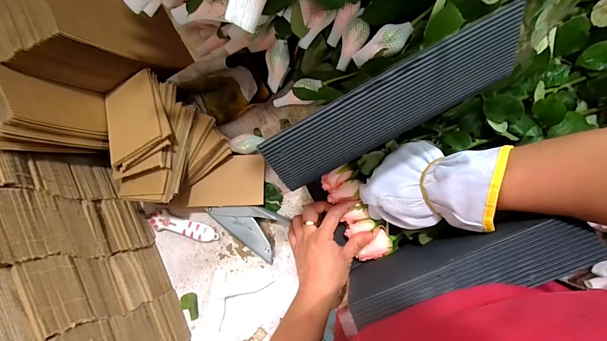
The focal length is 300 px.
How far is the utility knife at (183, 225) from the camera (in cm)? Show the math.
Opposite edges: (147, 218), (219, 236)
Real size across the view ~ 12.1 cm
Size in the image = sqrt((219 - 147)**2 + (236 - 218)**2) = 74 px
Distance from the camera = focal length * real size / size in the image = 300 * 12.1 / 74 = 49.1 cm
